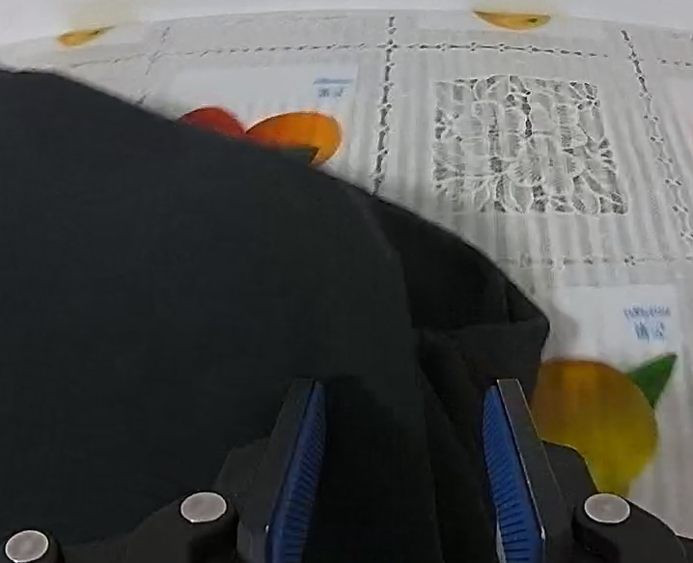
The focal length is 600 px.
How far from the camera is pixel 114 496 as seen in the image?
0.421ft

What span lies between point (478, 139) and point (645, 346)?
11.6cm

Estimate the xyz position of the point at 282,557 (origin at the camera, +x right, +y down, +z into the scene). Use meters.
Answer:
(-0.009, 0.038, 0.076)

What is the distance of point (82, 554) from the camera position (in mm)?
75

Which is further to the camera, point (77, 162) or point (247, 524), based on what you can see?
point (77, 162)

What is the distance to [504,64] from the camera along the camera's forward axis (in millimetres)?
279

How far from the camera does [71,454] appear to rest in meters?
0.14

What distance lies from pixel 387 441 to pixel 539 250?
5.01 inches

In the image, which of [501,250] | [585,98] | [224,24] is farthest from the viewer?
[224,24]

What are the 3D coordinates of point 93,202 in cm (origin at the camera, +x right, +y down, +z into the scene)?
(-8.1, -2.4, 17.5)

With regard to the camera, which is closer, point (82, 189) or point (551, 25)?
point (82, 189)

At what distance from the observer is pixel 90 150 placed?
19.1cm

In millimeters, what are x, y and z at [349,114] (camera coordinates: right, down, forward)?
(1, -77, 269)

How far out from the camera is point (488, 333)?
7.04 inches

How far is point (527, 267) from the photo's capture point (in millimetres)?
215

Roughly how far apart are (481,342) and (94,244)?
0.12 meters

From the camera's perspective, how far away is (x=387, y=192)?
9.53 inches

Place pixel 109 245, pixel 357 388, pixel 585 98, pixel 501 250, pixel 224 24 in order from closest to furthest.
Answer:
pixel 357 388
pixel 109 245
pixel 501 250
pixel 585 98
pixel 224 24

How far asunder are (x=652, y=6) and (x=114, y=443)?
0.33m

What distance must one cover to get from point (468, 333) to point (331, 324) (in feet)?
0.19

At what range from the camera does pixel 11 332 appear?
0.15m

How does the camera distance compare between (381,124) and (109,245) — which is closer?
(109,245)

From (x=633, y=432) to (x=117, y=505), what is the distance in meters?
0.16
